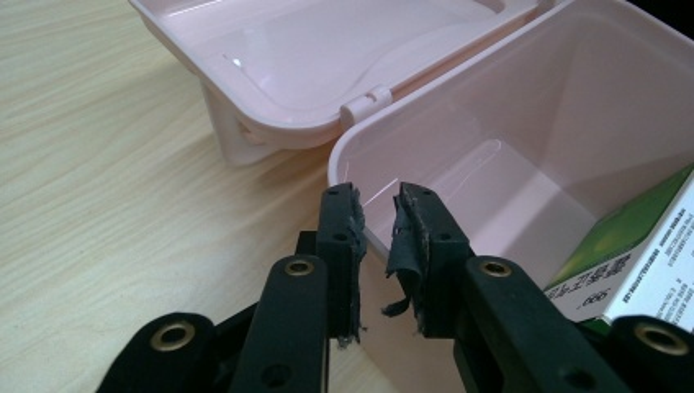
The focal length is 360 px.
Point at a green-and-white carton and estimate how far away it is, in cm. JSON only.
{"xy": [626, 275], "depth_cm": 15.2}
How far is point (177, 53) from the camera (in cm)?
17.2
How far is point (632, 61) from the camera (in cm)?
20.7
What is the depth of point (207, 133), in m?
0.270
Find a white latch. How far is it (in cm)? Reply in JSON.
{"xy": [367, 103], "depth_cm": 13.3}
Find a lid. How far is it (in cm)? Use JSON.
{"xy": [292, 56], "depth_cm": 19.3}
